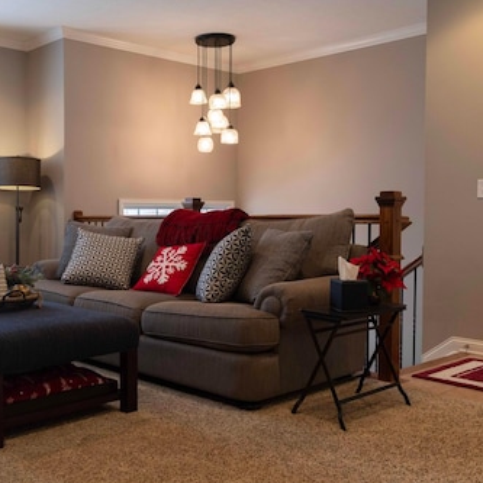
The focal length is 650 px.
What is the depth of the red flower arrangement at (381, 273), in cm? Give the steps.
Edges: (355, 257), (404, 287)
Real span ≈ 26.2 cm
Span in the image = √((404 - 355)² + (287 - 257)²) = 57 px
Distance from the camera = focal length × real span / span in the image = 650 × 26.2 / 57 = 298.8 cm
